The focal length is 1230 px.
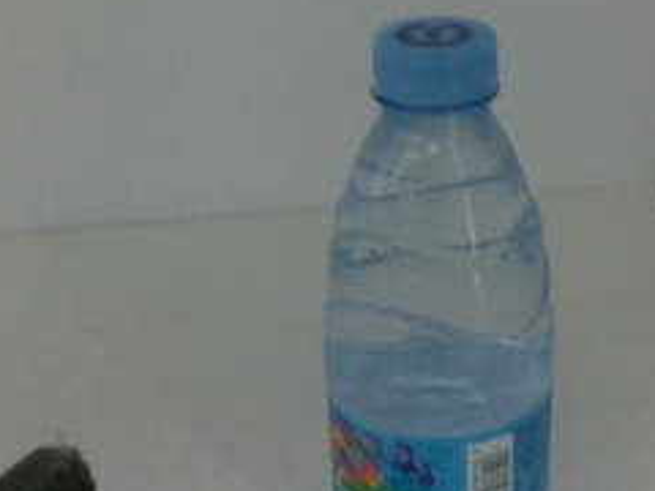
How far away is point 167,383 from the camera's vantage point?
469 mm

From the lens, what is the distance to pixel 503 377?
324mm

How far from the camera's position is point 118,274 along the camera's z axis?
1.799 ft

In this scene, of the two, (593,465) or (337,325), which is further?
(593,465)

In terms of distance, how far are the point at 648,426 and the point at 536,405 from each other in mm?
112

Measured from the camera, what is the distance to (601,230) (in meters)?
0.566

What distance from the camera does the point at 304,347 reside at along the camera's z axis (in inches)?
19.17

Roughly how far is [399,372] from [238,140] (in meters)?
0.266

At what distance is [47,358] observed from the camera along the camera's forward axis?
48.9 cm

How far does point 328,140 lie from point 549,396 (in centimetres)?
25.6

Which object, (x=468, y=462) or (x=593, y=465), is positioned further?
(x=593, y=465)

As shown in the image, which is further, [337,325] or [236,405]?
[236,405]

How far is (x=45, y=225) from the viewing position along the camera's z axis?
58.3 centimetres

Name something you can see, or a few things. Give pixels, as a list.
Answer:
- water bottle (443,312)

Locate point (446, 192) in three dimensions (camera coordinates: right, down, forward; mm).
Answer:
(30, -13, 307)

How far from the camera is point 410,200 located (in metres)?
0.309

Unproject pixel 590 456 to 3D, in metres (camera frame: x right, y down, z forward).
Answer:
(0.090, 0.072, 0.417)

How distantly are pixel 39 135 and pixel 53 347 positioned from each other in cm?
11.3
